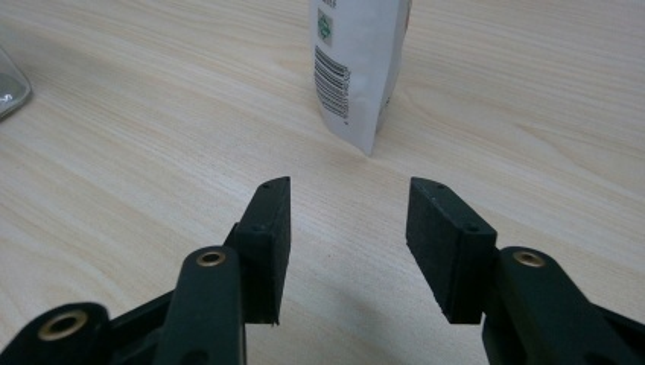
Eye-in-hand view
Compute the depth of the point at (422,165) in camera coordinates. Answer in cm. roughly 17.3 centimeters
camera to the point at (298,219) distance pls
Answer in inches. roughly 5.9 inches
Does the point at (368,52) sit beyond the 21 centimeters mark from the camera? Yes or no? no
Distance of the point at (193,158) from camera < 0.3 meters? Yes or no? yes
